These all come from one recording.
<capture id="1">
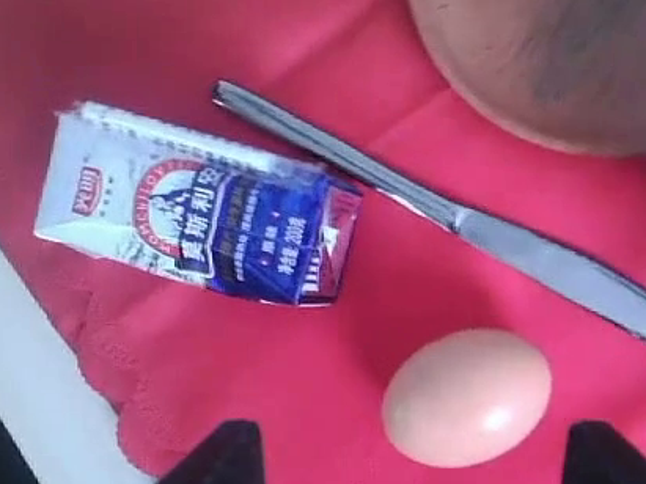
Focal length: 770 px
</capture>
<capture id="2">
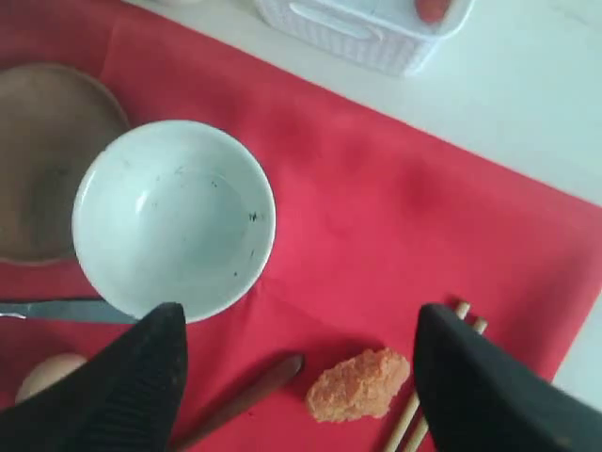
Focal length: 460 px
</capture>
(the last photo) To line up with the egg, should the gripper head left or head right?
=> left
